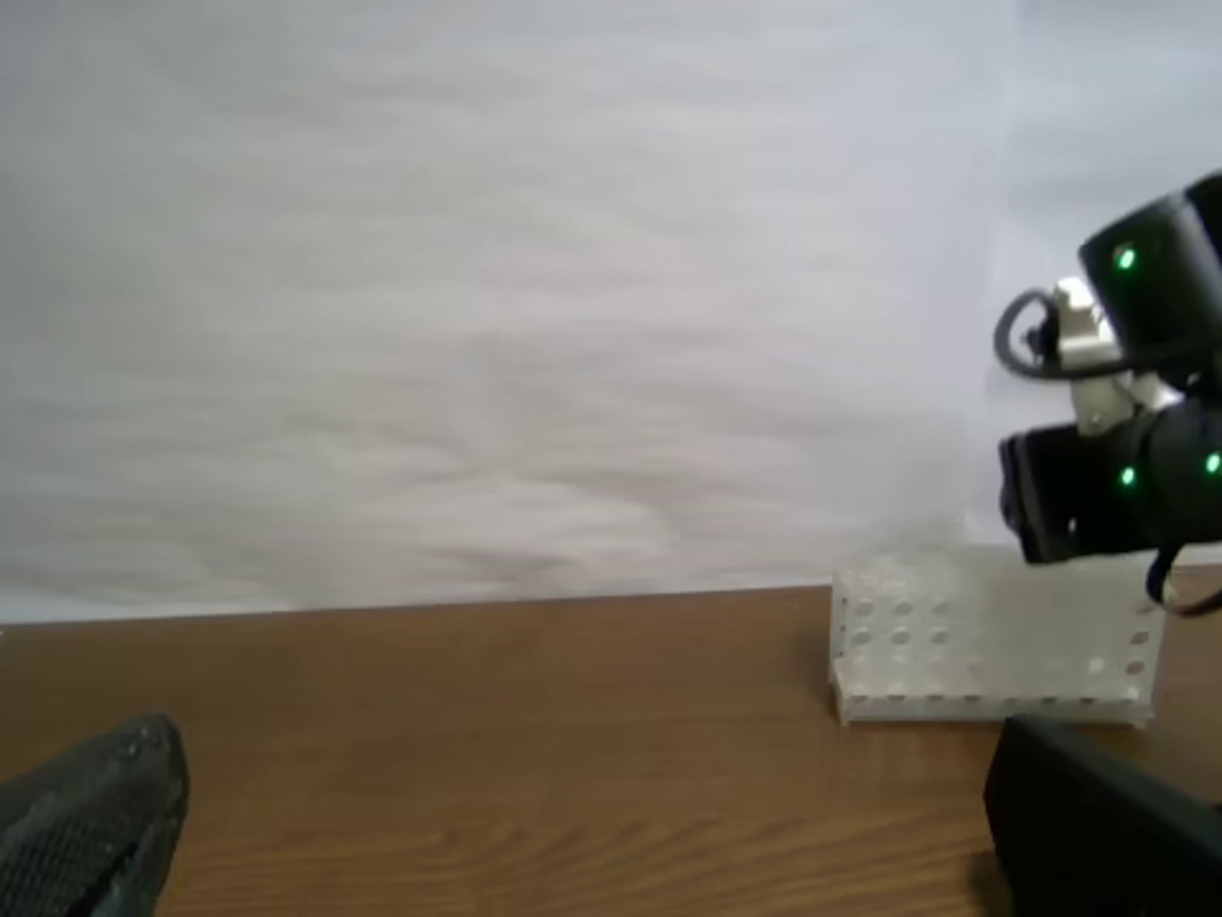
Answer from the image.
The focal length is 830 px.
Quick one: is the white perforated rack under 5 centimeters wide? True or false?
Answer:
False
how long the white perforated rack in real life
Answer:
18.6 centimeters
